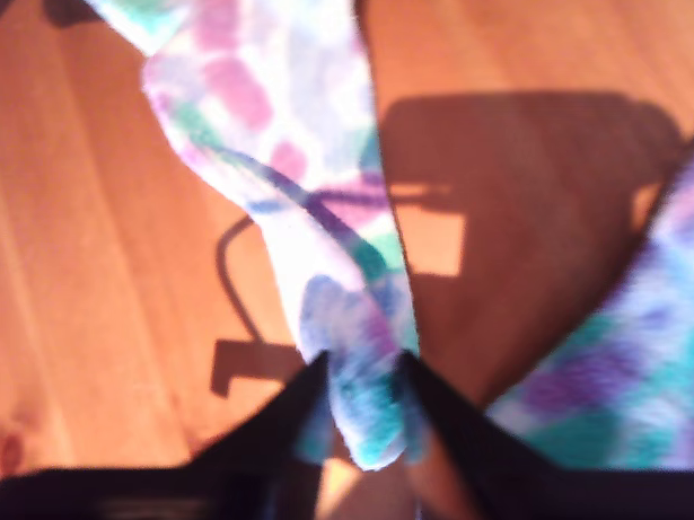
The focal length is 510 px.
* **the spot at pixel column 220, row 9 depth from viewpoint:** 174mm
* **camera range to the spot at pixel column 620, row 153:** 153mm
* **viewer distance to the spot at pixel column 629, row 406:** 130mm
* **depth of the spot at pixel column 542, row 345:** 155mm
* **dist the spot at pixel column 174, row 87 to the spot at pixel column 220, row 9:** 31mm
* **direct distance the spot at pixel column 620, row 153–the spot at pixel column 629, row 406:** 74mm
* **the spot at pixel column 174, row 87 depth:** 171mm
